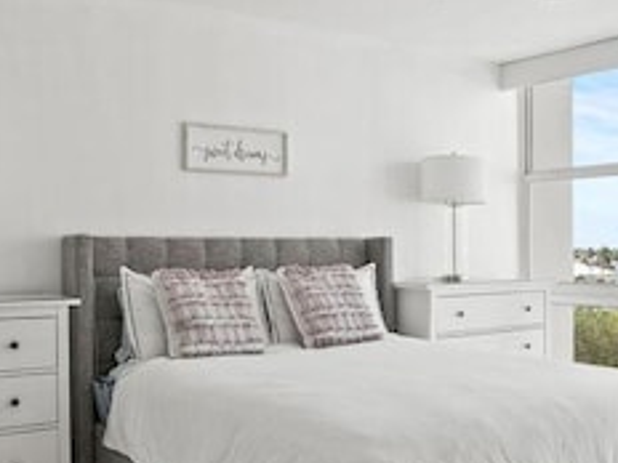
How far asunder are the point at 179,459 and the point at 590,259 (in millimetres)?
3321

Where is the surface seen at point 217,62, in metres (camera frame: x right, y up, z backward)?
(-0.46, 0.87, -4.57)

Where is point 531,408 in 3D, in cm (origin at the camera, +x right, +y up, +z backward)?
(69, -55, -258)

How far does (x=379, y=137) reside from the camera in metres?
5.15

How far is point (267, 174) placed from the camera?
15.4 feet

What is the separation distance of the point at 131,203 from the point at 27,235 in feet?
1.68

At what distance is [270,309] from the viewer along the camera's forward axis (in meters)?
4.21

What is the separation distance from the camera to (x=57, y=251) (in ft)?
13.5

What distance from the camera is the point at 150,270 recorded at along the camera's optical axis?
13.8 ft

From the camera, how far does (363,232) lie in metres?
5.07

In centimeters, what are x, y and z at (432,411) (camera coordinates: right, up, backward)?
(37, -54, -252)

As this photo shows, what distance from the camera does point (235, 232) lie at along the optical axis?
4.59 meters

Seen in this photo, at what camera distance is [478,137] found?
5589 millimetres

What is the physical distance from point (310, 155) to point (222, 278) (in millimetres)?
1154

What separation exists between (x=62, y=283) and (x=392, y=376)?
1.79 meters

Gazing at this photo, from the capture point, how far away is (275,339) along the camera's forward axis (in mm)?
4146

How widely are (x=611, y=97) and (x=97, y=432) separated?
3.56 metres

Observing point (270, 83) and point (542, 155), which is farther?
point (542, 155)

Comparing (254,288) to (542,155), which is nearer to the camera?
(254,288)

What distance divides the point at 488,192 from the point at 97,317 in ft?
9.17
